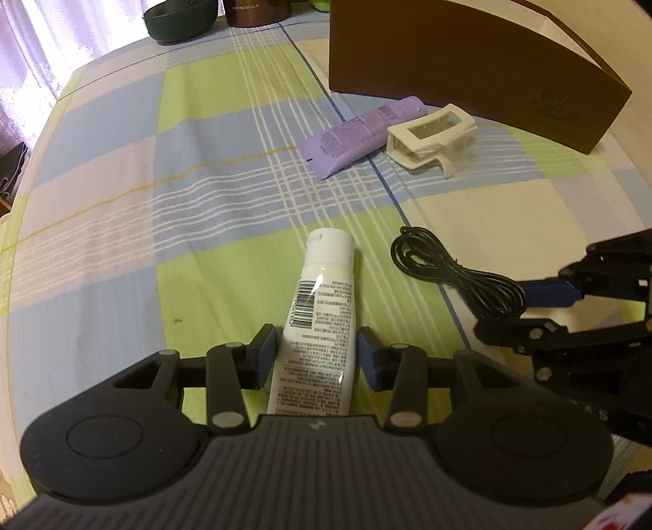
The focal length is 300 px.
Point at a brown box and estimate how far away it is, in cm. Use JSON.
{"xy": [469, 61], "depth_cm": 20.7}
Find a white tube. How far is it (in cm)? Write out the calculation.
Location: (322, 310)
Edges: (287, 319), (356, 329)
Span in pixels = √((356 − 287)² + (329 − 319)²) = 70 px
Physical span ≈ 3.5 cm
Depth = focal length × physical span / span in pixels = 300 × 3.5 / 70 = 15.0 cm
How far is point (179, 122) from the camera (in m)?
0.253
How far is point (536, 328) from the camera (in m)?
0.123
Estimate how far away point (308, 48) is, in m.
0.321
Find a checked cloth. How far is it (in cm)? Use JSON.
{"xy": [212, 171], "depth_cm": 22.4}
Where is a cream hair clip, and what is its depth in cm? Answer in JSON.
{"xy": [432, 139], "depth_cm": 20.5}
